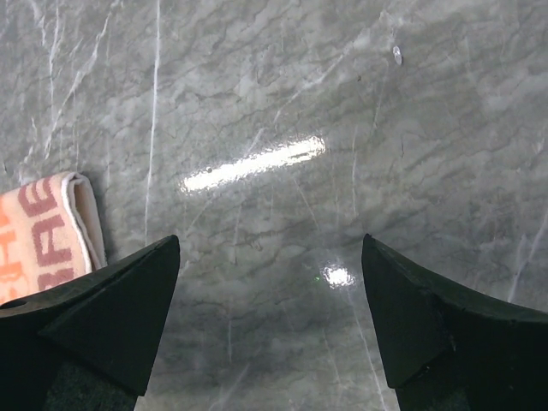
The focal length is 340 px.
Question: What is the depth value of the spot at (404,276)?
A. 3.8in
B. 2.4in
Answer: A. 3.8in

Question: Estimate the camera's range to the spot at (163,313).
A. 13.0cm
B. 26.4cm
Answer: A. 13.0cm

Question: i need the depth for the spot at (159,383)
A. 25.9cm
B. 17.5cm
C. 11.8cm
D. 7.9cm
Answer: A. 25.9cm

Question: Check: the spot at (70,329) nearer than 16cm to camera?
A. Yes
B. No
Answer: A. Yes

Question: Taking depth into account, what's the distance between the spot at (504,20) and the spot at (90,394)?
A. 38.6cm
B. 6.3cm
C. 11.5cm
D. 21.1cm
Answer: D. 21.1cm

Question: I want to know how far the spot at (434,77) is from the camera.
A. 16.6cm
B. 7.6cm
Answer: A. 16.6cm

